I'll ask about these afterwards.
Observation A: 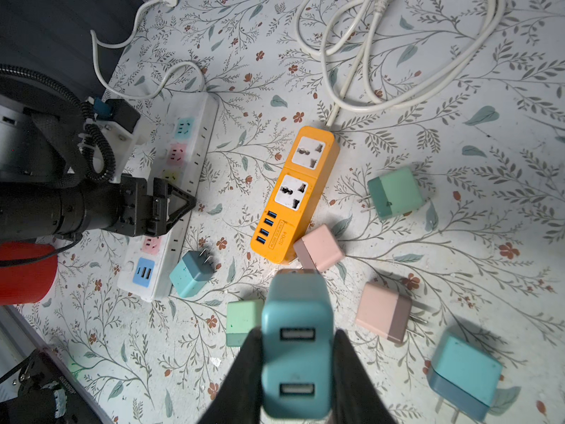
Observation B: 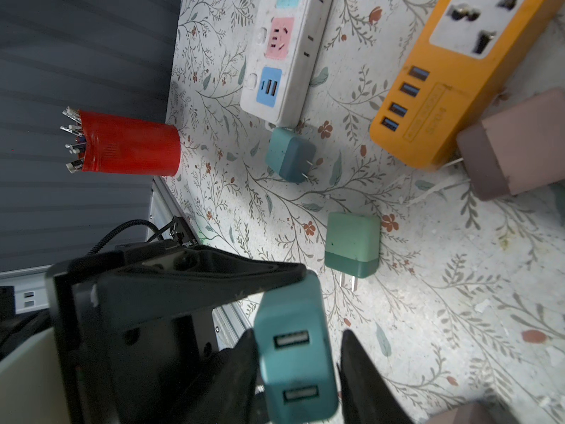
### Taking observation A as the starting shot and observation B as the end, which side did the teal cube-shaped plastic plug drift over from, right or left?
Right.

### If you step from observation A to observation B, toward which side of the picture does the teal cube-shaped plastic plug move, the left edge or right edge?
Left edge.

